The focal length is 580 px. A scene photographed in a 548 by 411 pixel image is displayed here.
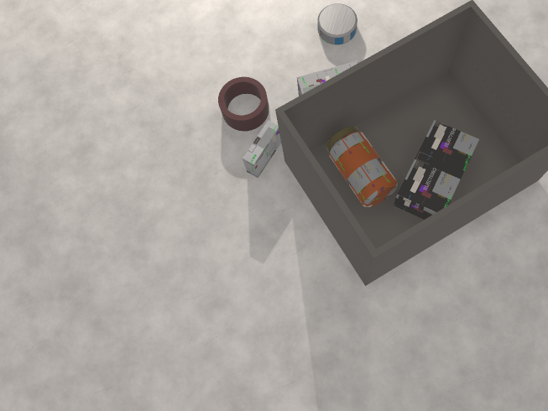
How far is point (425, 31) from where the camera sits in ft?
3.30

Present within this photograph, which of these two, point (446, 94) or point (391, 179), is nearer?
point (391, 179)

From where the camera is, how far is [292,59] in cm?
126.4

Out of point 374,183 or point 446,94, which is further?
point 446,94

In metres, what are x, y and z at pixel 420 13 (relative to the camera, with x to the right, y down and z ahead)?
(0.319, -0.419, 1.273)

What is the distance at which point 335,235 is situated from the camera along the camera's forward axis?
43.31 inches

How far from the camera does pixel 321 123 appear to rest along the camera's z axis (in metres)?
1.10

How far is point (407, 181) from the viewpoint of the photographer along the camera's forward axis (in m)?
1.08

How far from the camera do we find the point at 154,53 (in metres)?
1.30

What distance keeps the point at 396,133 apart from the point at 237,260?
1.348ft

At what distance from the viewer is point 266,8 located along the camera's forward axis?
1.31m

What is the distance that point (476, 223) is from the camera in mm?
1111

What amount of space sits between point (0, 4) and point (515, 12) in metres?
1.16

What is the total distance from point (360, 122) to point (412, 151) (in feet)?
0.40

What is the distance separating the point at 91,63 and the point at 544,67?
0.97 m

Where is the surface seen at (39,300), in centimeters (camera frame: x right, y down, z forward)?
(-45.3, 18.4, 114.1)
